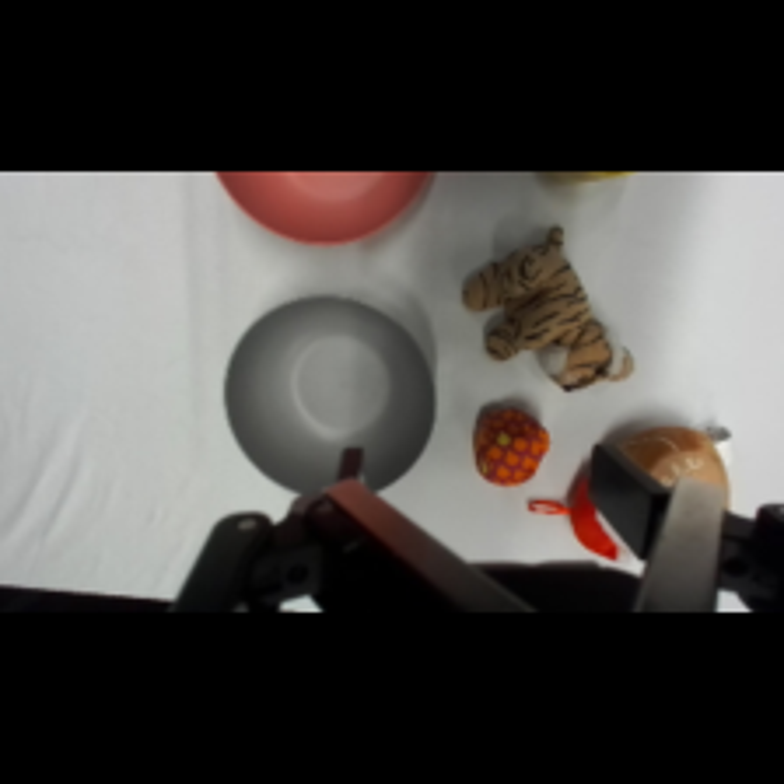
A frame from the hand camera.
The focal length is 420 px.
Estimate the distance from the camera to the red ball seen at (x=509, y=446). In inches, please. approximately 14.1 in
Give me the width of the red ball seen at (x=509, y=446), please. In inches, please. approximately 2.4 in
I'd like the distance from the camera to the pink bowl seen at (x=323, y=197). In inches, please. approximately 14.3 in
When you look at this picture and think about how far things are from the camera, which would you say is nearer, the toy tiger seen at (x=544, y=313) or the grey bowl seen at (x=330, y=390)? the toy tiger
